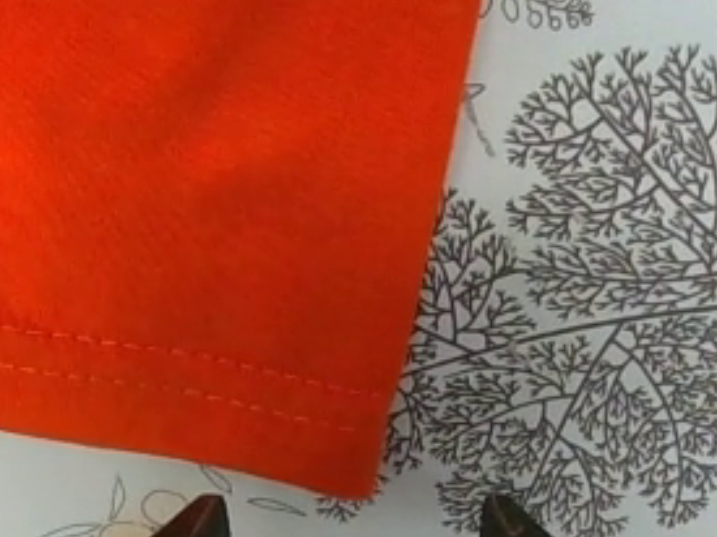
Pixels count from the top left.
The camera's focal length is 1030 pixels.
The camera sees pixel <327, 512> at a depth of 17.5 cm.
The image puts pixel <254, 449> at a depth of 15.9 cm.
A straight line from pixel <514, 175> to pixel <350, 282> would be 2.9 cm long.
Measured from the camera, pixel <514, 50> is 14.7 cm away.
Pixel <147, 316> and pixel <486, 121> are 5.6 cm apart.
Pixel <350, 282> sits 14.7 cm from the camera.
